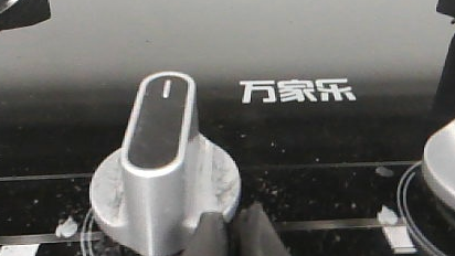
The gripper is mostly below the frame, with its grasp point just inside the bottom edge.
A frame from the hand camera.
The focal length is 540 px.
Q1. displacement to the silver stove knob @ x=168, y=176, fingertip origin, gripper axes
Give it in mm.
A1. Move 15 mm to the left, 9 mm up and 17 mm forward.

